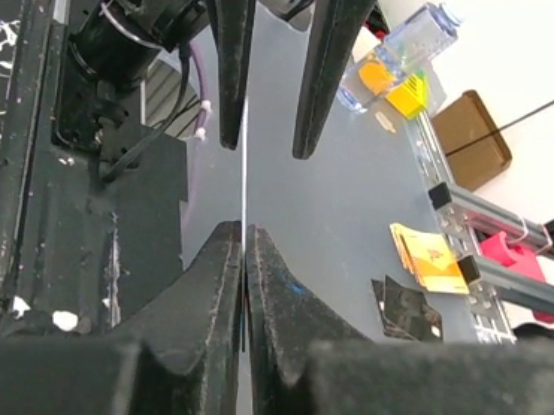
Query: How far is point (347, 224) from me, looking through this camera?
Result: About 23.8 inches.
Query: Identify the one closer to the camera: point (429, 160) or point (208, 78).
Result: Point (208, 78).
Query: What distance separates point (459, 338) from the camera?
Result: About 25.2 inches.
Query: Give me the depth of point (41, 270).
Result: About 14.2 inches.
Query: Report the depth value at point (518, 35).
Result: About 99.4 inches.
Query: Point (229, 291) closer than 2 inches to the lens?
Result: No.
